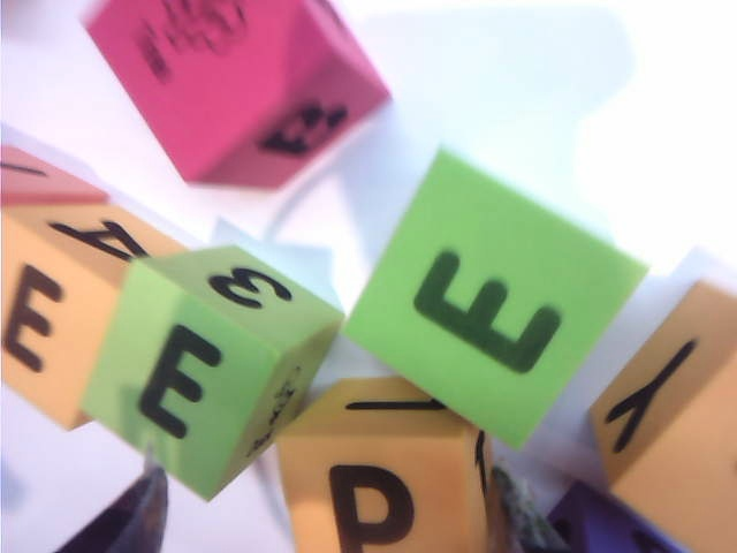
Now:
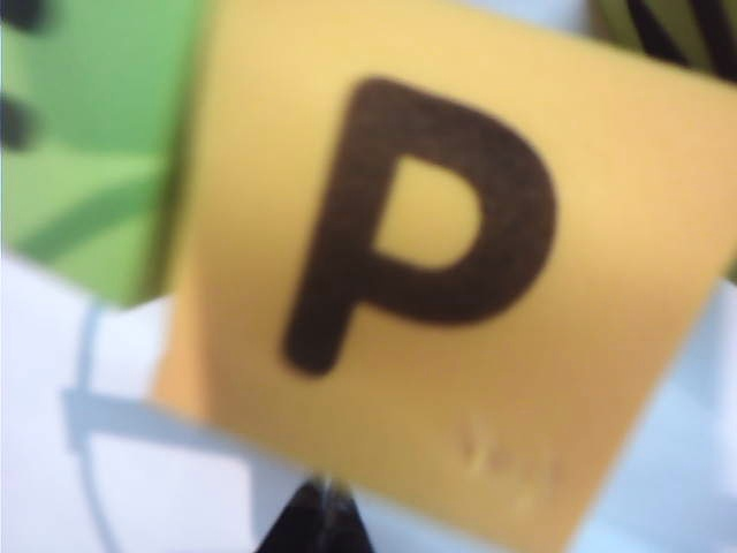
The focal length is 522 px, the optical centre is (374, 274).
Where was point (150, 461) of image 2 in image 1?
[257, 495]
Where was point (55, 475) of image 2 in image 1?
[201, 522]
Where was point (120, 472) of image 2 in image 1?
[240, 509]
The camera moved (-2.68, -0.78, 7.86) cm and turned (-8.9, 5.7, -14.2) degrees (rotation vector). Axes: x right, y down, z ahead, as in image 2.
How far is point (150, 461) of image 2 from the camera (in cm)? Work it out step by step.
In image 1: (257, 495)
Lens distortion: small
With the camera's turn undone = (257, 495) rotated by (8.9, -5.7, 14.2) degrees = (168, 370)
Disparity in y = 370 − 461 = -91 px
Pixels from centre = 370 − 274 = 96 px
Depth = (focal length × move down − pixels from centre × move ahead) ÷ disparity = (522 × (-0.78) − 96 × 7.86) ÷ (-91) = (-407.16 − 754.56) ÷ (-91) = -1161.72 ÷ (-91) = 12.8 cm
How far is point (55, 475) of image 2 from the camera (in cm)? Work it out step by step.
In image 1: (201, 522)
Lens distortion: small
With the camera's turn undone = (201, 522) rotated by (8.9, -5.7, 14.2) degrees = (107, 383)
Disparity in y = 383 − 475 = -92 px
Pixels from centre = 383 − 274 = 109 px
Depth = (focal length × move down − pixels from centre × move ahead) ÷ disparity = (522 × (-0.78) − 109 × 7.86) ÷ (-92) = (-407.16 − 856.74) ÷ (-92) = -1263.9 ÷ (-92) = 13.7 cm
